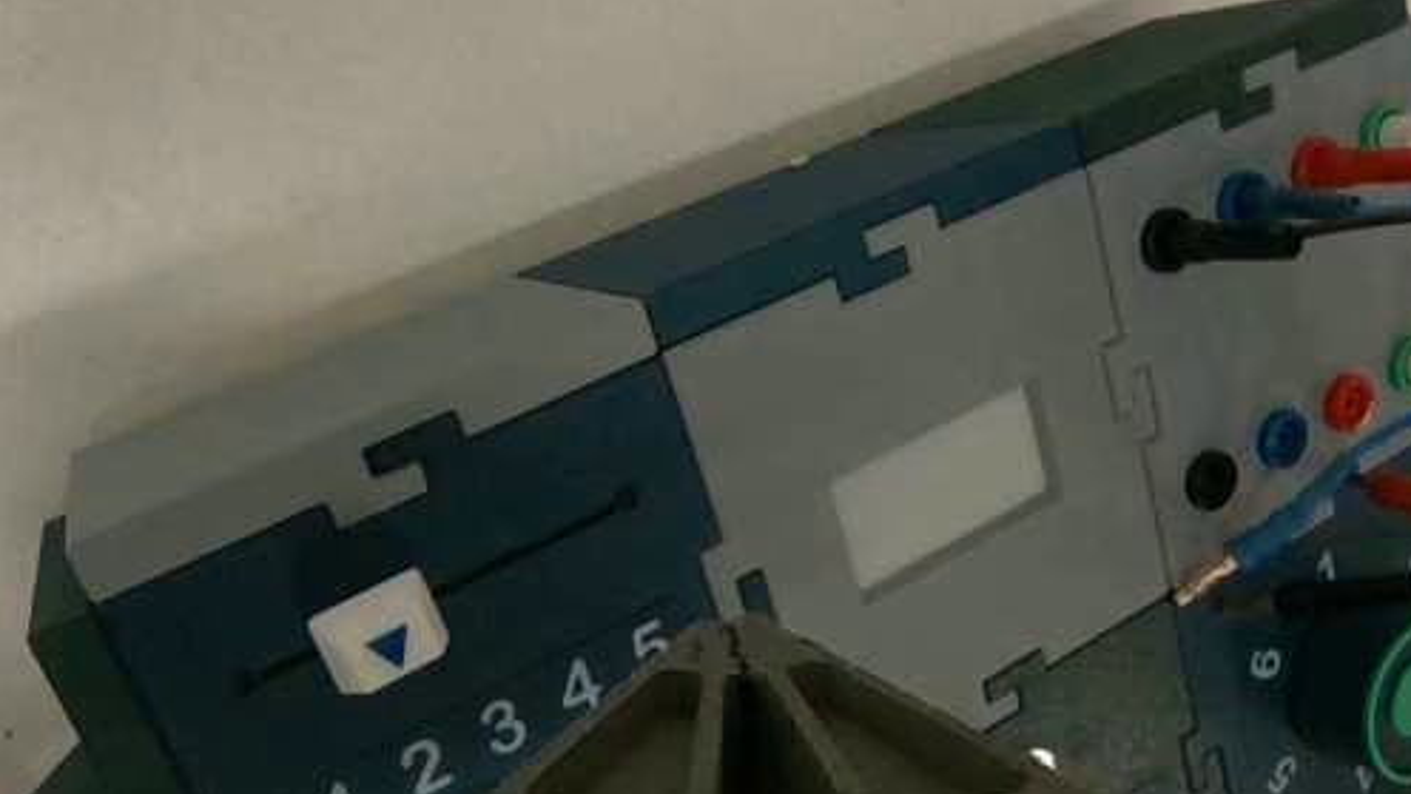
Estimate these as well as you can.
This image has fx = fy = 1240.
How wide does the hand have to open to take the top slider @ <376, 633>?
20 mm

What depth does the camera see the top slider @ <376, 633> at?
The top slider @ <376, 633> sits about 199 mm away.

